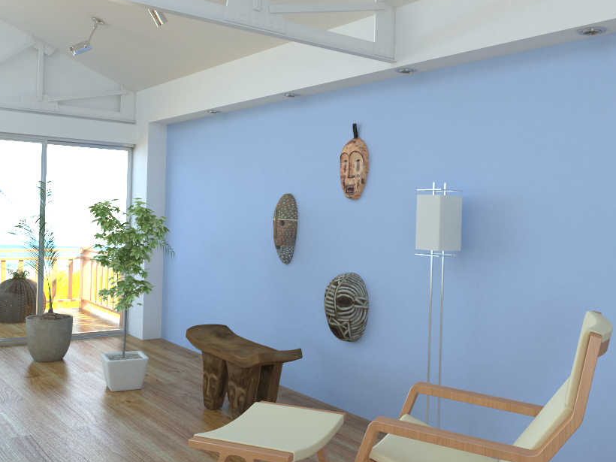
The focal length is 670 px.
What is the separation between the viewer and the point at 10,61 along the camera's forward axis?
6.38 metres

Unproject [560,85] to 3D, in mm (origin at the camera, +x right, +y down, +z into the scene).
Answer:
(1237, -715, 3206)

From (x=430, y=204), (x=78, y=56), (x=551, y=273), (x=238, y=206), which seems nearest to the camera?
(x=551, y=273)

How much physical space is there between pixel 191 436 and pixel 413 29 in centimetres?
269

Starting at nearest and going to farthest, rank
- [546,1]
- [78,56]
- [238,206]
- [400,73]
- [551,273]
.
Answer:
[546,1], [551,273], [400,73], [238,206], [78,56]

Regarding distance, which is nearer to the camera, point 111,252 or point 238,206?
point 111,252

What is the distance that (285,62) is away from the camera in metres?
4.80

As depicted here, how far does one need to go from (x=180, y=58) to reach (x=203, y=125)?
0.73 m

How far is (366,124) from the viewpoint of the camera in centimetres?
437

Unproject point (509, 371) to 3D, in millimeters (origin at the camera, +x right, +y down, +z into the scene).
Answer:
(1051, 732, 3446)

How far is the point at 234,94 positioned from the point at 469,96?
2297 millimetres

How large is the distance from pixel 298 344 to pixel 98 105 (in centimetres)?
353

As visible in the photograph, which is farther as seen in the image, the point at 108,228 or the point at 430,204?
the point at 108,228

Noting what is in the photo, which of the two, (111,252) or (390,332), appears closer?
(390,332)

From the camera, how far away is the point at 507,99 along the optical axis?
3462 mm

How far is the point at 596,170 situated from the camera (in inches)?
120

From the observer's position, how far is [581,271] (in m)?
3.11

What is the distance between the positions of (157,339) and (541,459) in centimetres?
531

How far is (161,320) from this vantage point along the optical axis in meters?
6.95

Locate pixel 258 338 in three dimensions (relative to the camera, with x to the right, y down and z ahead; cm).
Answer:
(-40, 87, 544)

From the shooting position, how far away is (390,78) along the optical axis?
419 centimetres

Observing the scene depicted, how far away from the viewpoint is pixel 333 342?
4.65 metres

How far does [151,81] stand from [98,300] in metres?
2.31
